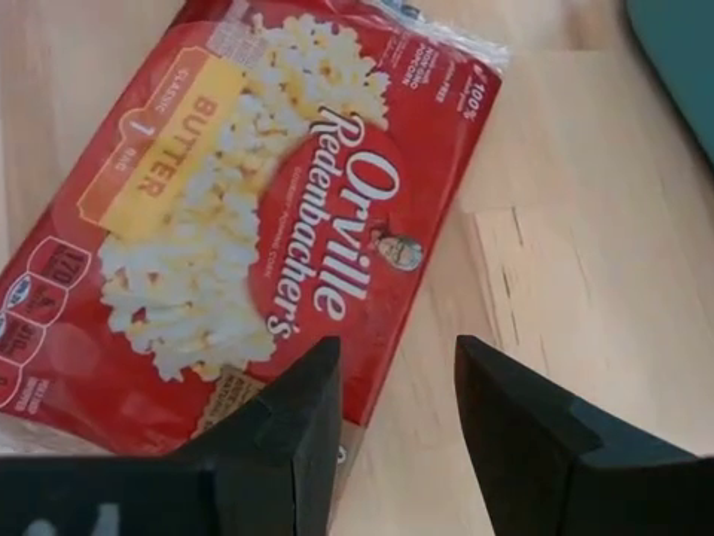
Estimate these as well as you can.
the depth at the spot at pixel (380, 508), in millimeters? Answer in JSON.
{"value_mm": 135}
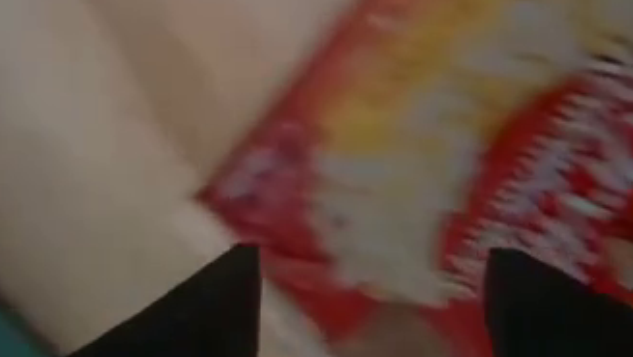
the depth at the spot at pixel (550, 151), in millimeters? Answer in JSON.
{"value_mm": 151}
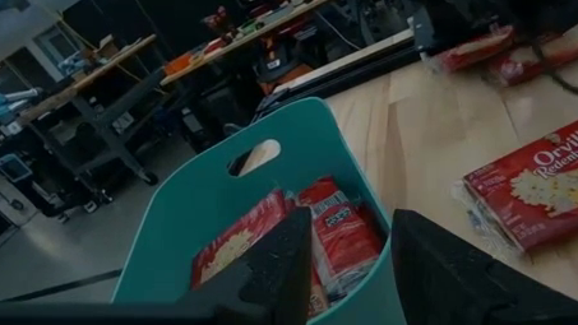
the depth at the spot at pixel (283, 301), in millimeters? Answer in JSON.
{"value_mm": 66}
